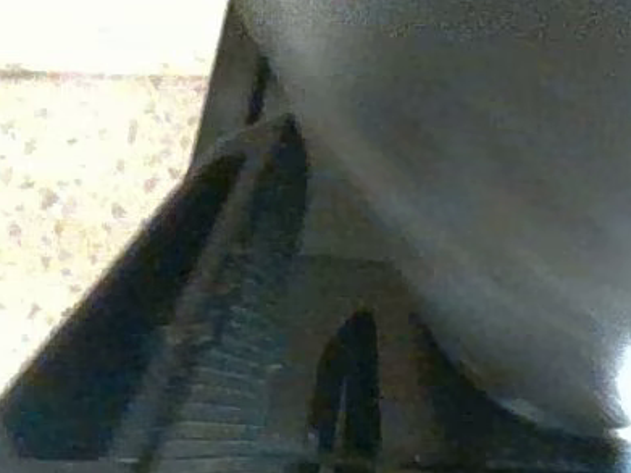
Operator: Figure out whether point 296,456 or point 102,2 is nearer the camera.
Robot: point 296,456
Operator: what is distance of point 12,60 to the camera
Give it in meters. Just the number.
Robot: 0.251
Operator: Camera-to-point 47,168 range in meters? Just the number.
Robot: 0.247
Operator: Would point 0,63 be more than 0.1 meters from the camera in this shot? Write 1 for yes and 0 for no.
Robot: 1
